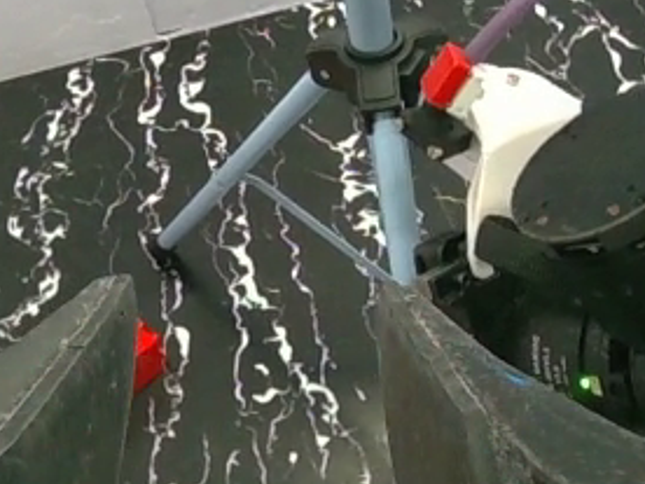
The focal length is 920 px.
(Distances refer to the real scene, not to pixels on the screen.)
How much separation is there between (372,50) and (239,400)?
303mm

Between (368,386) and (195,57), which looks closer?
(368,386)

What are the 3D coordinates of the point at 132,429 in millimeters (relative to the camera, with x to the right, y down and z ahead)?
(-127, 124, 609)

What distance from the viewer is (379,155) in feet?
1.298

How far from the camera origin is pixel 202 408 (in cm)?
60.9

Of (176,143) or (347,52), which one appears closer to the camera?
(347,52)

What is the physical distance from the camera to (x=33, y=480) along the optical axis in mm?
85

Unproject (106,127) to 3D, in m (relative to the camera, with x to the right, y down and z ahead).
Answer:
(-0.191, -0.101, 0.794)

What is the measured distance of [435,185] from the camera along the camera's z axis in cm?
69.6

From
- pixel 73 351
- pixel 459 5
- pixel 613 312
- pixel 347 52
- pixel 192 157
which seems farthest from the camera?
pixel 459 5

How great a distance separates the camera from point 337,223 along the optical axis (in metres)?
0.688

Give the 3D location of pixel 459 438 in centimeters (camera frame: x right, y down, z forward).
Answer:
(1.3, 1.9, 9.0)

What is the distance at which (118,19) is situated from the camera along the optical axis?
836 mm

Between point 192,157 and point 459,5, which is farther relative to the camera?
point 459,5

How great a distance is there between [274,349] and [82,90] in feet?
1.139

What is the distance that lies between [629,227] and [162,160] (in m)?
0.570

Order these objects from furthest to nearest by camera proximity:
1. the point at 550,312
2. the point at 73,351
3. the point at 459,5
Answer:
the point at 459,5
the point at 550,312
the point at 73,351

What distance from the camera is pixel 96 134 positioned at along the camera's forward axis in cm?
78.9

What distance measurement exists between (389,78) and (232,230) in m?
0.336

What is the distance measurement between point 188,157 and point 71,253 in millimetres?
125

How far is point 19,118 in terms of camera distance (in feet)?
2.689

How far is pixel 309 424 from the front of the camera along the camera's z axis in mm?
591

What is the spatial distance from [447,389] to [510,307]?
23.8 cm
